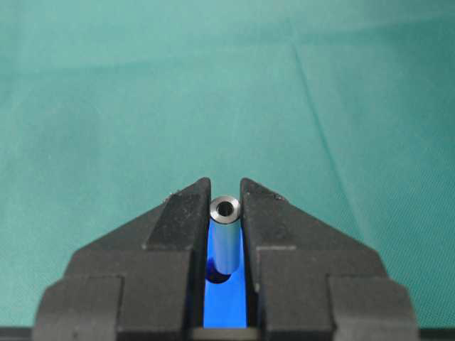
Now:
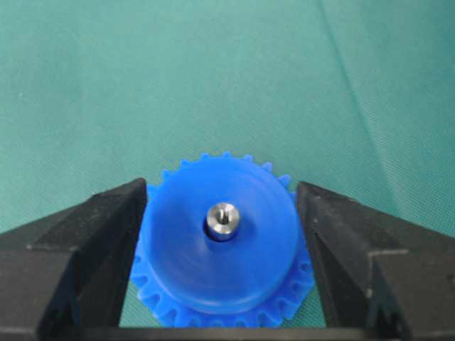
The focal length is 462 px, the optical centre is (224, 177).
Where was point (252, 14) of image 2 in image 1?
[246, 89]
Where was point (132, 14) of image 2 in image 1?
[145, 88]
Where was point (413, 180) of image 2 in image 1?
[381, 232]
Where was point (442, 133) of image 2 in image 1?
[406, 191]
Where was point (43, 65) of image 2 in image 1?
[68, 131]
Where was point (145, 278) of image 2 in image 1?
hidden
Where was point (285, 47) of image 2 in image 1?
[274, 118]
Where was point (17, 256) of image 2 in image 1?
on the gripper
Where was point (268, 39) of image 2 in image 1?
[259, 110]
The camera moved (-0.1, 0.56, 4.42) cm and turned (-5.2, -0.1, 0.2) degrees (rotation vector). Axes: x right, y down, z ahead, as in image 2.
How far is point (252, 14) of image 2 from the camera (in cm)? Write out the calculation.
Match in image 1: (246, 89)
Lens distortion: small
With the camera's turn undone = (246, 89) rotated by (5.2, 0.1, -0.2) degrees = (247, 45)
Disparity in y = 45 - 14 = 31 px
Pixels from centre = 45 - 177 = -132 px
Depth = (focal length · move down - pixels from centre · move ahead) / disparity = (462 · 0.56 - (-132) · 4.42) / 31 = (258.72 - (-583.44)) / 31 = 842.16 / 31 = 27.2 cm
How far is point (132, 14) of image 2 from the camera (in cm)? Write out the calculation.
Match in image 1: (145, 88)
Lens distortion: small
With the camera's turn undone = (145, 88) rotated by (5.2, 0.1, -0.2) degrees = (144, 44)
Disparity in y = 44 - 14 = 30 px
Pixels from centre = 44 - 177 = -133 px
Depth = (focal length · move down - pixels from centre · move ahead) / disparity = (462 · 0.56 - (-133) · 4.42) / 30 = (258.72 - (-587.86)) / 30 = 846.58 / 30 = 28.2 cm
